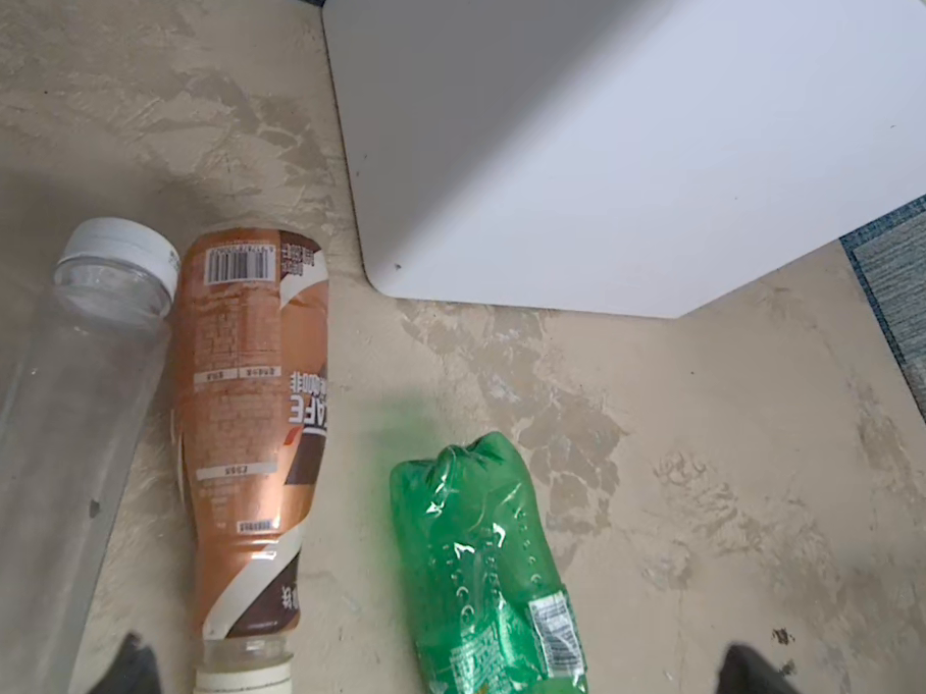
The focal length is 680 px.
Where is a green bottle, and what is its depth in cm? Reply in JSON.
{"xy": [494, 630], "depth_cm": 27.1}
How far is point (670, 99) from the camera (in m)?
0.25
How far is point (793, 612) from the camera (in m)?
0.44
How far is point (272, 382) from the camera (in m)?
0.25
